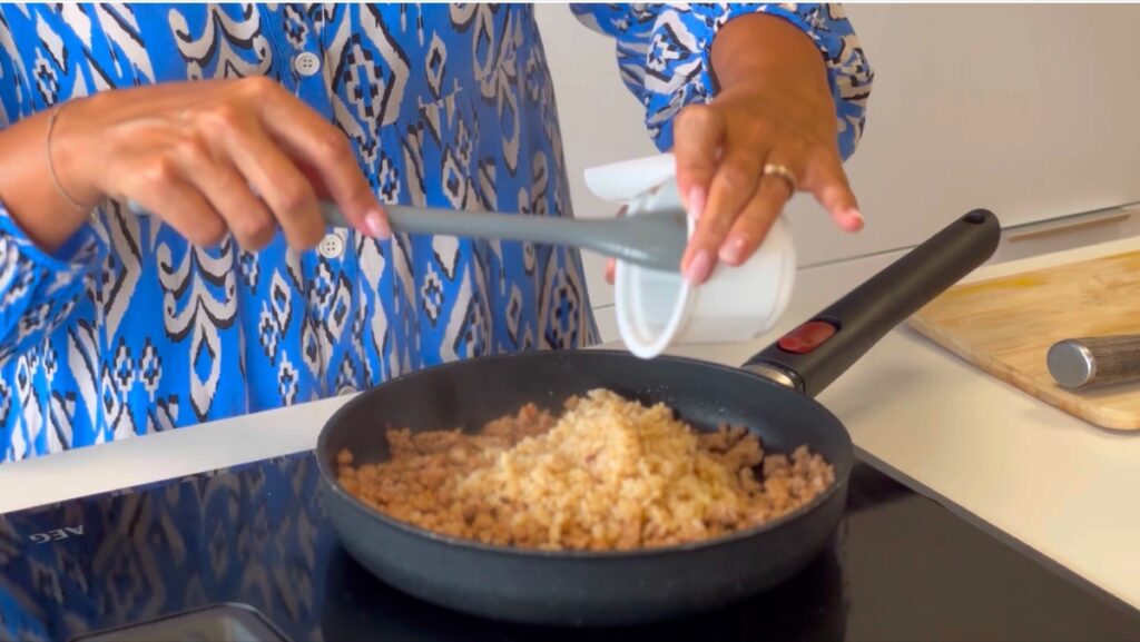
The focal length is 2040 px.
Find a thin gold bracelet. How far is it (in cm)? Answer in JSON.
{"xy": [52, 165], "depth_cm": 107.0}
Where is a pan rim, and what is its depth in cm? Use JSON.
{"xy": [583, 554], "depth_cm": 94.9}
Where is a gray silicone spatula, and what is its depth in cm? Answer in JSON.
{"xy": [537, 228], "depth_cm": 101.6}
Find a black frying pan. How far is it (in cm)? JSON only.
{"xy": [636, 378], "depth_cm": 119.8}
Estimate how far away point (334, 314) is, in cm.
132.3
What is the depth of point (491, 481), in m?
1.066
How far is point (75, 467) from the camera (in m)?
1.195
